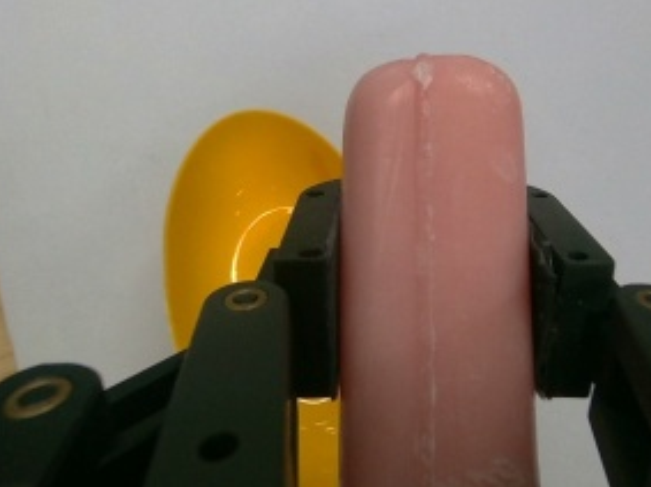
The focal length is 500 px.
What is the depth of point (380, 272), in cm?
7.7
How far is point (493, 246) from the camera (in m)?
0.078
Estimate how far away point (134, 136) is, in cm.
22.8
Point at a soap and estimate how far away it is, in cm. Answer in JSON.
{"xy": [435, 354], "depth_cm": 7.3}
